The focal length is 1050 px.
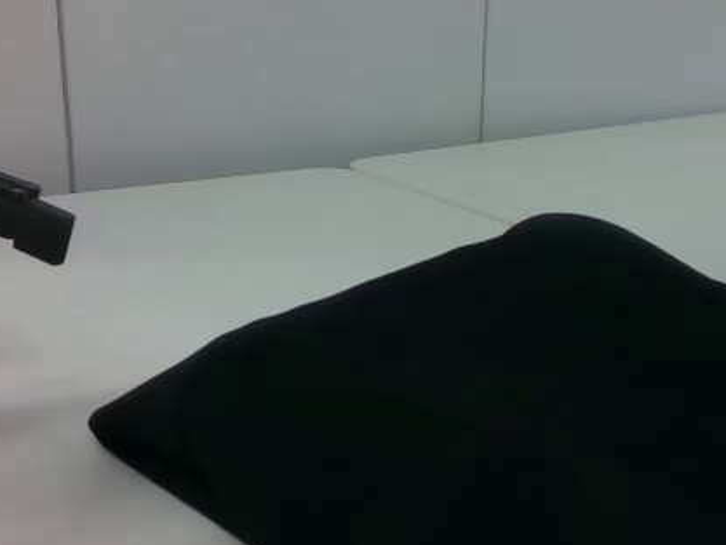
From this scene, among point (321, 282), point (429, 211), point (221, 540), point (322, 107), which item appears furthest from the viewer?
point (322, 107)

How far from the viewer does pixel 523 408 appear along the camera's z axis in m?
0.436

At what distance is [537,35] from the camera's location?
102.6 centimetres

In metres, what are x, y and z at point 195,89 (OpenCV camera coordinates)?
(-0.137, -0.150, 0.869)

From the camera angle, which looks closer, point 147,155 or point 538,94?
point 147,155

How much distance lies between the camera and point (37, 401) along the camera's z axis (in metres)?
0.454

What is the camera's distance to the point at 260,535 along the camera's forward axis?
13.70 inches

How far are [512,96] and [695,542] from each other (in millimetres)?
738

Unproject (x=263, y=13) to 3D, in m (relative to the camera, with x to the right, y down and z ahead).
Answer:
(-0.083, -0.217, 0.878)

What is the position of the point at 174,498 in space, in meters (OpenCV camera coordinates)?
(-0.065, 0.078, 0.376)

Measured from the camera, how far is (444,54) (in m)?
0.979

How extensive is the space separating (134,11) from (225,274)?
0.306 metres

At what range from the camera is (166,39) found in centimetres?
84.4

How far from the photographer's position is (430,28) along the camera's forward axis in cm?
96.3

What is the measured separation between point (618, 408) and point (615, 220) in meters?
0.326

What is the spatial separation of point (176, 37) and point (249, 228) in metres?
0.219

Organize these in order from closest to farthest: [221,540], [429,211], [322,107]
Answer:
1. [221,540]
2. [429,211]
3. [322,107]

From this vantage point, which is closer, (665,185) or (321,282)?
(321,282)

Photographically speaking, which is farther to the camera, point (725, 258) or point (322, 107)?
point (322, 107)

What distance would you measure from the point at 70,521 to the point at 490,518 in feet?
0.459

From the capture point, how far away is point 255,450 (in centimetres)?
40.1

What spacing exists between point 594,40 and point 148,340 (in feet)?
2.291

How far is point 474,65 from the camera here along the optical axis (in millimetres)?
1000
